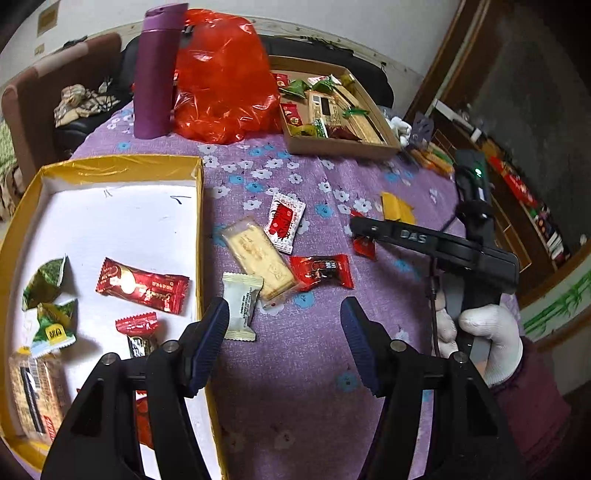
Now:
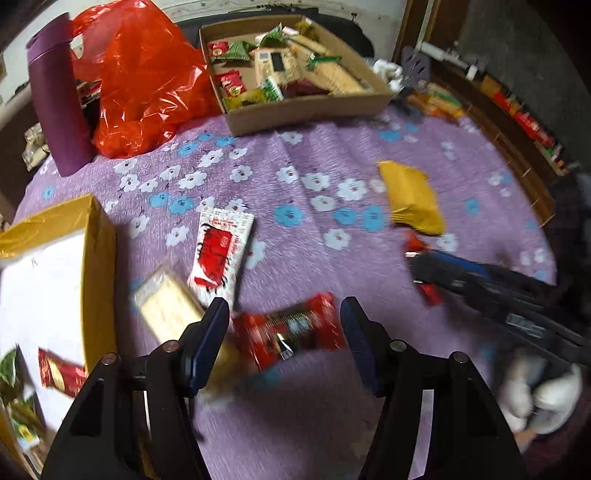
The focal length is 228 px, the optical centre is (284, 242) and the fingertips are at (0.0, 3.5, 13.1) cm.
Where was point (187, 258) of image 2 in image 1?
[259, 219]
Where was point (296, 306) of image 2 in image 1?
[328, 257]
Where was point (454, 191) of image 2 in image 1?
[429, 222]
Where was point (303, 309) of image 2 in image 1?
[333, 258]
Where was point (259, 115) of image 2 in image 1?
[311, 144]
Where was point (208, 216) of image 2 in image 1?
[278, 197]
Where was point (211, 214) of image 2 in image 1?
[280, 196]
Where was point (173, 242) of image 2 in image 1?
[249, 208]
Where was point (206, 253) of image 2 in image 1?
[278, 216]
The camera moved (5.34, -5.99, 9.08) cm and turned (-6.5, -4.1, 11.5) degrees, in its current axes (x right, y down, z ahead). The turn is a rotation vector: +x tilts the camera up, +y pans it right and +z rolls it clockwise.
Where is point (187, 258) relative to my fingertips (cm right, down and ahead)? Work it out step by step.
Match in image 1: (259, 219)
Lens distortion: too large to triangulate
Estimated depth ≈ 15.3 cm
Right of the camera ≈ -7.0 cm
Down from the camera ≈ 1.1 cm
From the fingertips = (right, down, depth) − fingertips = (-7.0, 1.1, 15.3) − (0.0, 3.5, 13.1) = (-7.0, -2.4, 2.2) cm
Would the fingertips close on that exact spot? no
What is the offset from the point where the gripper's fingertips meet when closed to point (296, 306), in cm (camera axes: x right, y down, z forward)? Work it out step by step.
Match in image 1: (328, 257)
Lens distortion: small
With the camera's turn undone = (328, 257) rotated by (6.5, 4.1, -11.5) degrees = (345, 220)
Disparity in y = 220 − 306 = -86 px
Pixels from centre = 220 − 242 = -22 px
Depth = (focal length × move down − pixels from centre × move ahead) ÷ disparity = (228 × (-5.99) − (-22) × 9.08) ÷ (-86) = (-1365.72 − (-199.76)) ÷ (-86) = -1165.96 ÷ (-86) = 13.6 cm
Right of the camera = (x − centre x) × depth ÷ focal length = (296 − 284) × 13.6 ÷ 228 = 0.7 cm
Down from the camera = (y − centre y) × depth ÷ focal length = (306 − 242) × 13.6 ÷ 228 = 3.8 cm
From the fingertips = (right, down, depth) − fingertips = (0.7, 3.8, 13.6) − (0.0, 3.5, 13.1) = (0.7, 0.3, 0.5) cm
Would the fingertips close on that exact spot? yes
